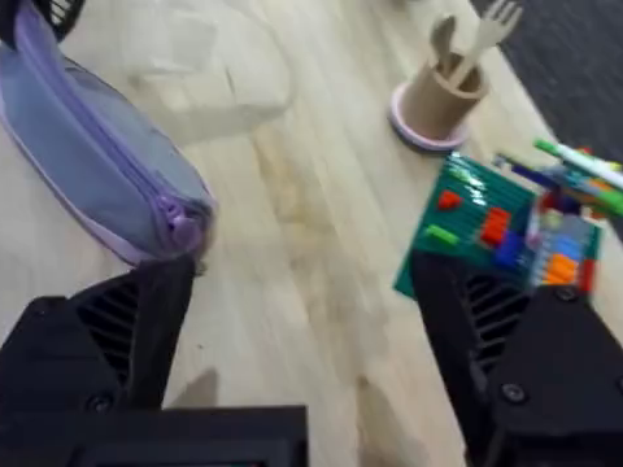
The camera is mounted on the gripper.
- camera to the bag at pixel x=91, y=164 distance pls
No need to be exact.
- Depth: 11 inches.
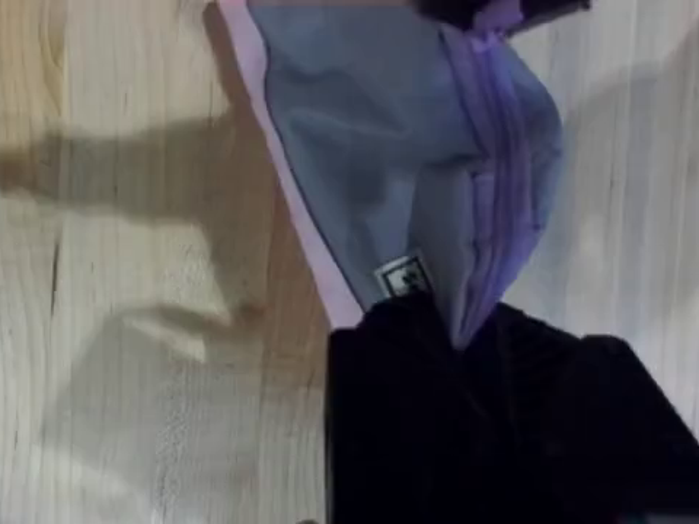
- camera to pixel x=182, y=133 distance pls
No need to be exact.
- Depth: 9 inches.
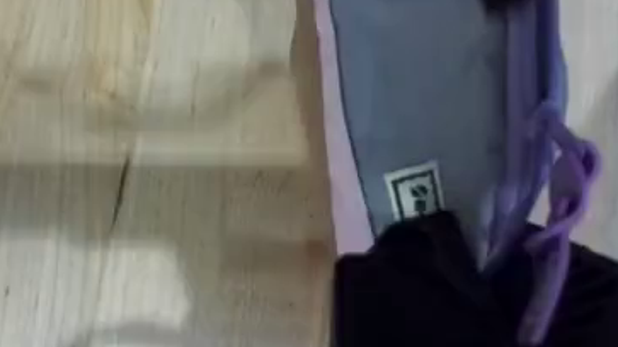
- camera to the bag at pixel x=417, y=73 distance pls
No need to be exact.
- Depth: 8 inches.
